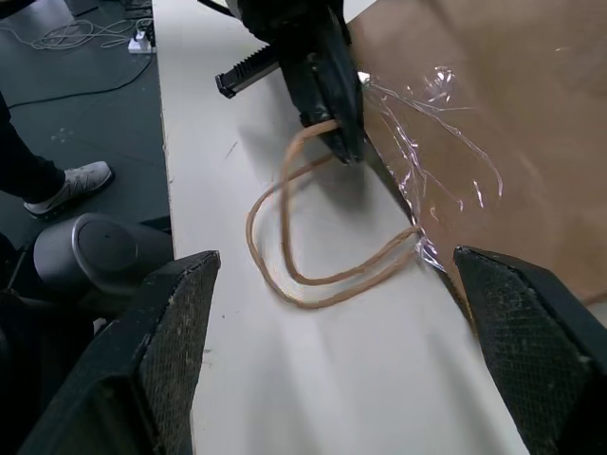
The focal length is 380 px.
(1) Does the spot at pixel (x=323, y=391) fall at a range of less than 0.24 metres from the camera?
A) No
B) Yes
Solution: B)
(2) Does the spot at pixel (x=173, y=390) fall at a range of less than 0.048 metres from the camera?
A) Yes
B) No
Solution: B)
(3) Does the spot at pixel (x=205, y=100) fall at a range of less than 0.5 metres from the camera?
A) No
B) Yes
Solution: B)
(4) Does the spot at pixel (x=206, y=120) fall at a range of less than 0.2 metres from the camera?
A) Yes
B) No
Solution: B)
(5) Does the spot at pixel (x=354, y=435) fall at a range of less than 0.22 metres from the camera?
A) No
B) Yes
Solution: B)
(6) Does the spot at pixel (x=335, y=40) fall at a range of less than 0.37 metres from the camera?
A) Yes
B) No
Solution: A)
